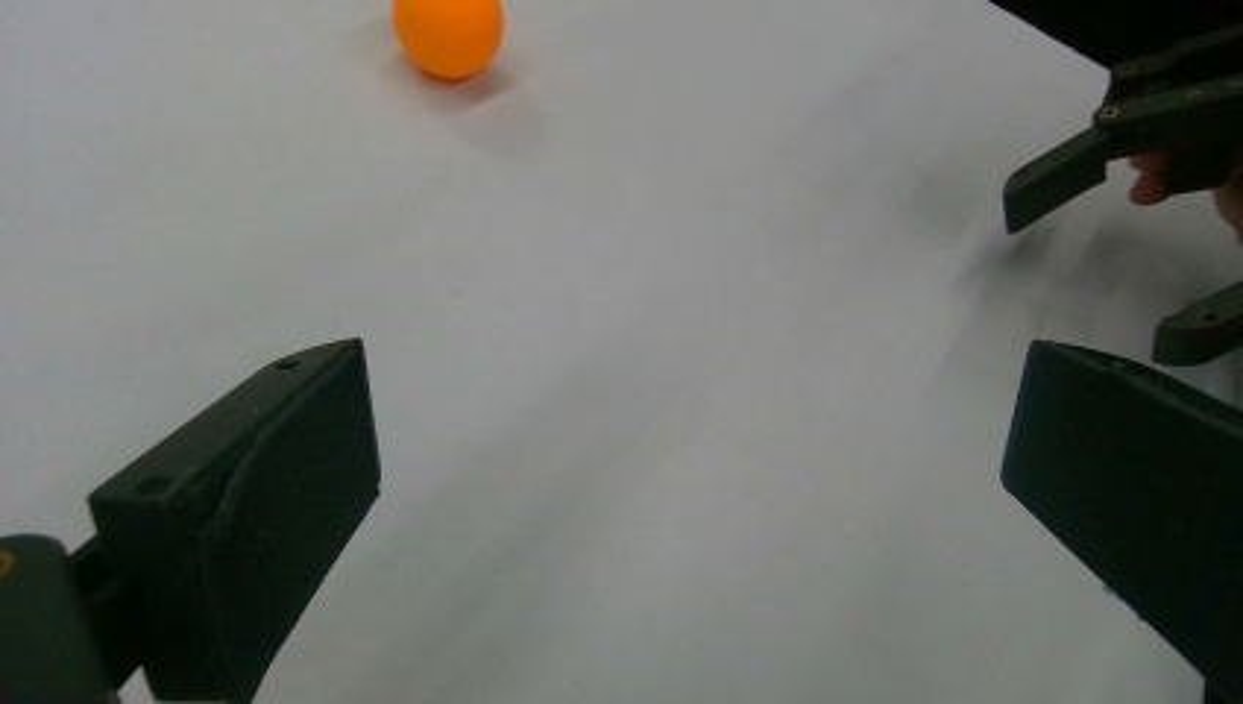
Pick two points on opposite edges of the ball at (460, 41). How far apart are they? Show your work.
Physical size ~ 3.6 cm
Opposite edges: (400, 41), (499, 41)
Size in pixels = 499 - 400 = 99 px
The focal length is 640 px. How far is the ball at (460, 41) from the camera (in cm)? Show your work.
Depth = focal length * physical size / size in pixels = 640 * 3.6 / 99 = 23.3 cm
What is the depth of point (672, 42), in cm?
29.7
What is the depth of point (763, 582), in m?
0.174
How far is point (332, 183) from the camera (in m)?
0.211
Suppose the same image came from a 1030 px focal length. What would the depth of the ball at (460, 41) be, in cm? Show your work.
Depth = focal length * physical size / size in pixels = 1030 * 3.6 / 99 = 37.5 cm
